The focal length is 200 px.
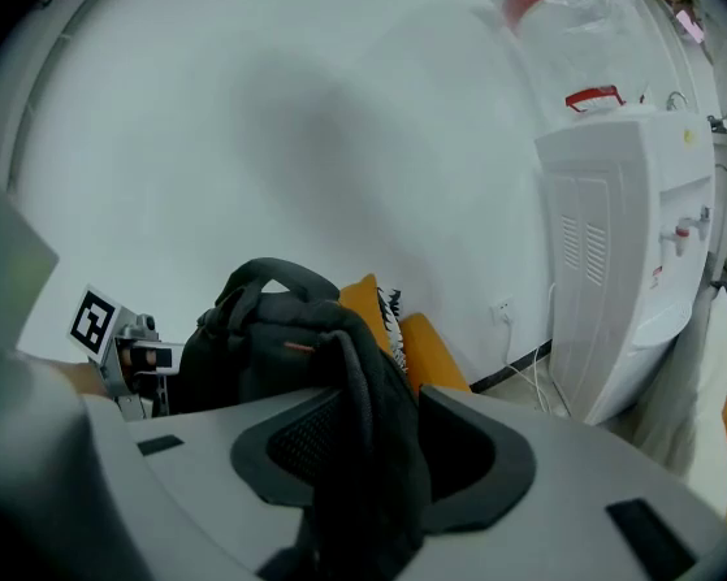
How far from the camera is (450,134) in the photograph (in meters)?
0.340

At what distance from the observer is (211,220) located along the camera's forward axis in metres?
0.411

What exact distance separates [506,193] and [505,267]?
20.3cm

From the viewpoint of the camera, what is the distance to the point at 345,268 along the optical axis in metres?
0.471

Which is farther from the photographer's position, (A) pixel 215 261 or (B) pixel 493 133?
(A) pixel 215 261

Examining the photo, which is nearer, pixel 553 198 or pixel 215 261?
pixel 553 198

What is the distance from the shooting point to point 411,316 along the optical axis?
52.2 centimetres

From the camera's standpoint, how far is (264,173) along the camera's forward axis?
14.83 inches

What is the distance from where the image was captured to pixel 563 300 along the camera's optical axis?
0.398 m

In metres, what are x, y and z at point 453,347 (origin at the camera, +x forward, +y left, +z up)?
(0.578, -0.287, -0.186)

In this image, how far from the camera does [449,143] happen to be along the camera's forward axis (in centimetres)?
35.0

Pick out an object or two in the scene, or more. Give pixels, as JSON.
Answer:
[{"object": "shoulder strap", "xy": [358, 460]}]

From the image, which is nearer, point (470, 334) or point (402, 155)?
point (402, 155)

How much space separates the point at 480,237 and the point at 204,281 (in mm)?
747

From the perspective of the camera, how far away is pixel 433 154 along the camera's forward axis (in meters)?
0.361

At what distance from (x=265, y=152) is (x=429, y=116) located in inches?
14.25

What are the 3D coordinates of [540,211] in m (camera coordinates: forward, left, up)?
(0.396, -0.483, 0.224)

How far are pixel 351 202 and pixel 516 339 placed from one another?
0.707 metres
